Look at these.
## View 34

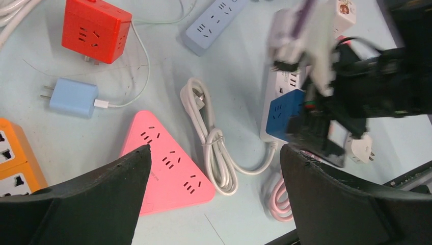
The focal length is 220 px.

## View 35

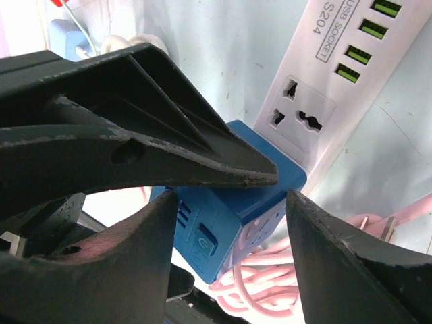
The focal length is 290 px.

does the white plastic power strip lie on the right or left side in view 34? right
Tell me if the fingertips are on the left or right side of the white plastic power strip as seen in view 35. left
